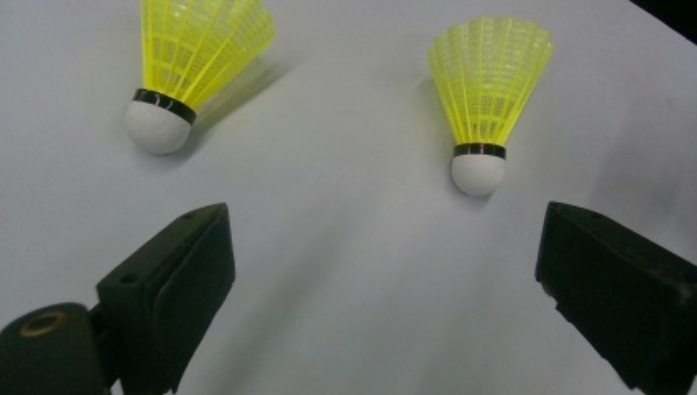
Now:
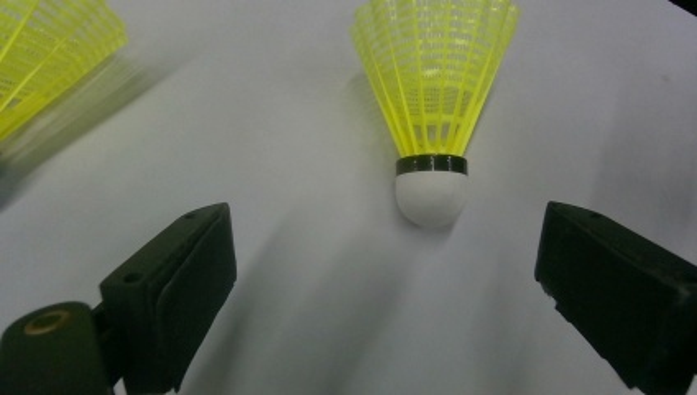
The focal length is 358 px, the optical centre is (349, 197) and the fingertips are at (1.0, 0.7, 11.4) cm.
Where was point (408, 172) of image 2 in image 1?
[462, 155]
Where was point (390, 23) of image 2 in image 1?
[462, 50]
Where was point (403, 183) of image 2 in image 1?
[458, 162]
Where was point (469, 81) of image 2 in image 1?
[513, 94]
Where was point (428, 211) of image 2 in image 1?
[475, 182]
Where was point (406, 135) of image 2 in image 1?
[464, 128]
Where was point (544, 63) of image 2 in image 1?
[571, 83]
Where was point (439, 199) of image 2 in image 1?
[484, 174]
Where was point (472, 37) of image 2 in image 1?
[519, 64]
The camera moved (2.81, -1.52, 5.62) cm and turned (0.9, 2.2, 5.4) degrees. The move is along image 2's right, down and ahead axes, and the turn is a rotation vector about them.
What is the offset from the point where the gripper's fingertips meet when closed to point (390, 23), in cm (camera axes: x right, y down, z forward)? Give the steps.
In image 1: (462, 50)
Lens distortion: small
Without the rotation = (462, 50) rotated by (-0.9, -2.2, -5.4) degrees = (433, 49)
Shift in x = 433 - 390 = 43 px
Pixels from centre = 433 - 349 = 84 px
Depth = (focal length * move right - pixels from centre * move ahead) / shift = (358 * 2.81 - 84 * 5.62) / 43 = (1005.98 - 472.08) / 43 = 533.9 / 43 = 12.4 cm
Right of the camera = (x - centre x) * depth / focal length = (390 - 349) * 12.4 / 358 = 1.4 cm
Down from the camera = (y - centre y) * depth / focal length = (23 - 197) * 12.4 / 358 = -6.0 cm
From the fingertips = (right, down, depth) - fingertips = (1.4, -6.0, 12.4) - (1.0, 0.7, 11.4) = (0.4, -6.7, 1.0) cm
If I closed now, would that point be between the fingertips? no
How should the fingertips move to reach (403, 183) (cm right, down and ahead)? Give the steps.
In image 1: (458, 162)
Lens distortion: small
Without the rotation = (458, 162) rotated by (-0.9, -2.2, -5.4) degrees = (440, 159)
Shift in x = 440 - 403 = 37 px
Pixels from centre = 440 - 349 = 91 px
Depth = (focal length * move right - pixels from centre * move ahead) / shift = (358 * 2.81 - 91 * 5.62) / 37 = (1005.98 - 511.42) / 37 = 494.56 / 37 = 13.4 cm
Right of the camera = (x - centre x) * depth / focal length = (403 - 349) * 13.4 / 358 = 2.0 cm
Down from the camera = (y - centre y) * depth / focal length = (183 - 197) * 13.4 / 358 = -0.5 cm
From the fingertips = (right, down, depth) - fingertips = (2.0, -0.5, 13.4) - (1.0, 0.7, 11.4) = (1.0, -1.2, 2.0) cm
If I closed now, would that point be between the fingertips? no
